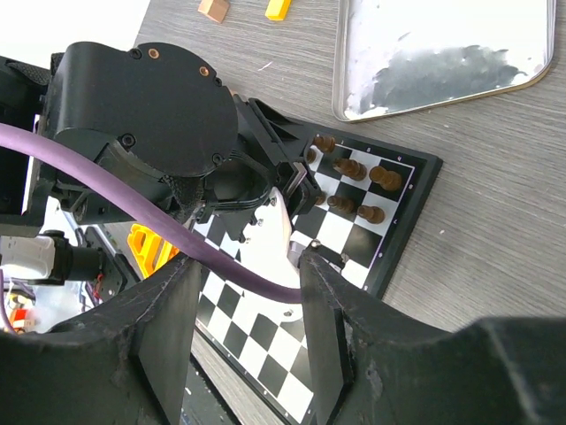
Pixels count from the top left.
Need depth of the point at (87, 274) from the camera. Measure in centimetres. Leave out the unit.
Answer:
66.0
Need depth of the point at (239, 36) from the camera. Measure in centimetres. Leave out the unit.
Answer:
54.4
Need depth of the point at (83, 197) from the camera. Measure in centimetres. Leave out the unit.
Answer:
19.2
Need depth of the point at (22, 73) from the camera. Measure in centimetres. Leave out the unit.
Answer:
18.2
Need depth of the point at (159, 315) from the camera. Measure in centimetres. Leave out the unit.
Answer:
8.5
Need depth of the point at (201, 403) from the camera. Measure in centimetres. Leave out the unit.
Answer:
47.1
